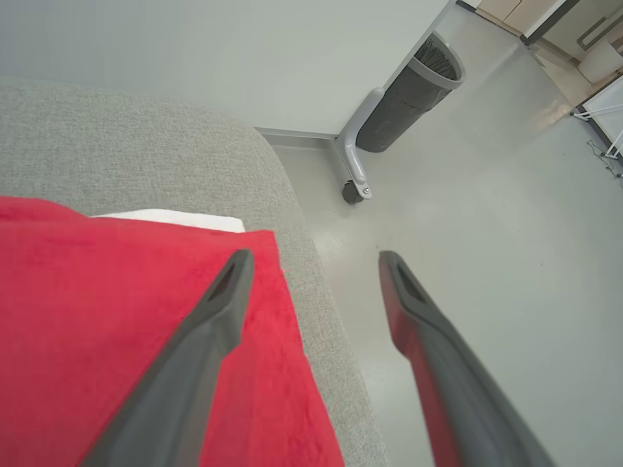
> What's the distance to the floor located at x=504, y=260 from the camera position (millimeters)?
About 1139 mm
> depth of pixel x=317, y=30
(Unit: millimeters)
About 573 mm
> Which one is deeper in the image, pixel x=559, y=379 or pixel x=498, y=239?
Pixel x=498, y=239
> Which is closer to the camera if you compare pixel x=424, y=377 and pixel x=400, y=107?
Pixel x=424, y=377
